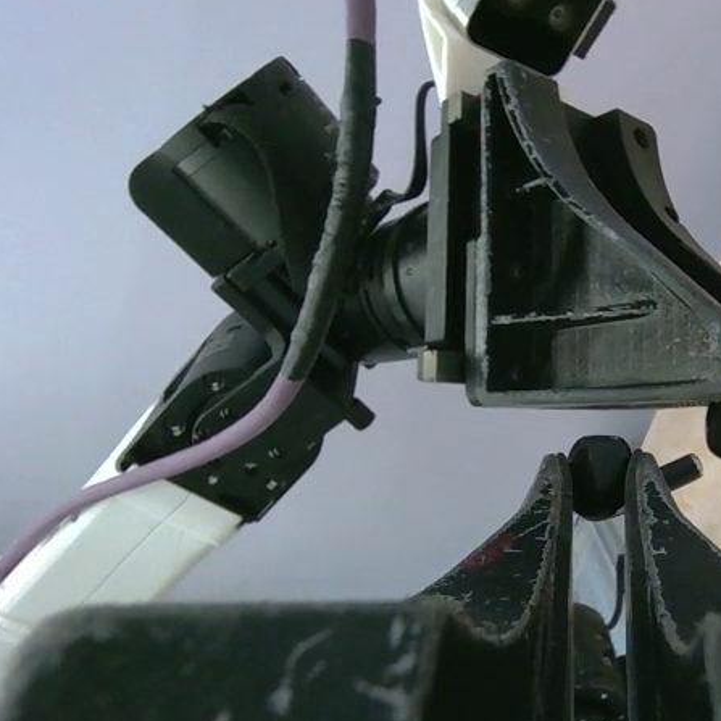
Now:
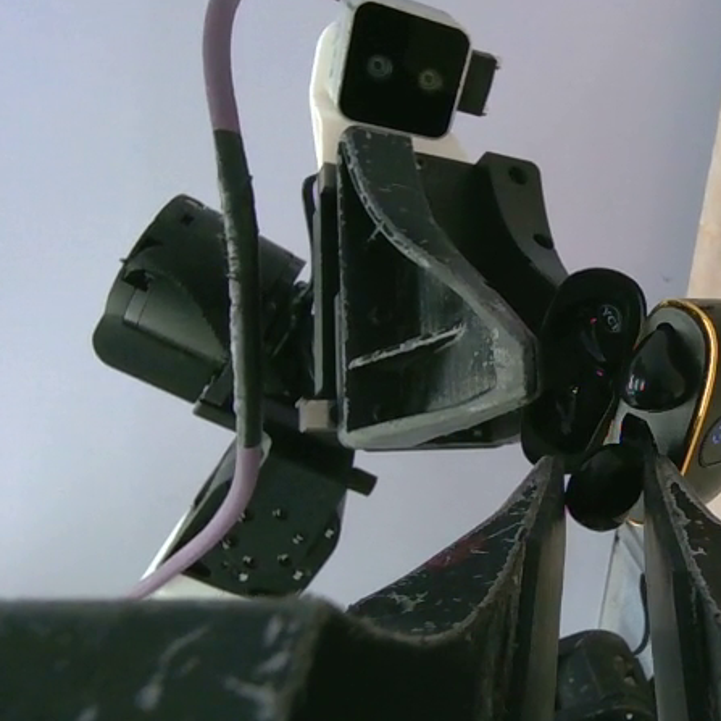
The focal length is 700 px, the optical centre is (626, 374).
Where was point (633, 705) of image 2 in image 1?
[608, 686]
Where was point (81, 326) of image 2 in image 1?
[85, 192]
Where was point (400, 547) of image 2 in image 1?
[370, 482]
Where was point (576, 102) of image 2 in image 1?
[641, 75]
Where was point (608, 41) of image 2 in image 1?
[686, 21]
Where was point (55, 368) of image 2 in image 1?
[48, 230]
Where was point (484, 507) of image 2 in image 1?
[461, 457]
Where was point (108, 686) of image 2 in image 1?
on the gripper
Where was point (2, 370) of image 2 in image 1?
out of view
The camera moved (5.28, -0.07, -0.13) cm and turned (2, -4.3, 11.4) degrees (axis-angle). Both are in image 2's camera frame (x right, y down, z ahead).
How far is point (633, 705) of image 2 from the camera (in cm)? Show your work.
Match in image 1: (608, 686)
Lens distortion: small
Without the rotation = (608, 686) rotated by (-2, 4.3, -11.4) degrees = (726, 709)
Shift in x = 726 − 633 = 93 px
Pixels from centre = 726 − 626 = 100 px
Depth = (focal length × move right − pixels from centre × move ahead) ÷ shift = (700 × 5.28 − 100 × (-0.13)) ÷ 93 = (3696 − (-13)) ÷ 93 = 3709 ÷ 93 = 39.9 cm
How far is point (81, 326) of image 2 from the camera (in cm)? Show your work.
Match in image 1: (85, 192)
Lens distortion: too large to triangulate
Estimated depth ≈ 55.7 cm
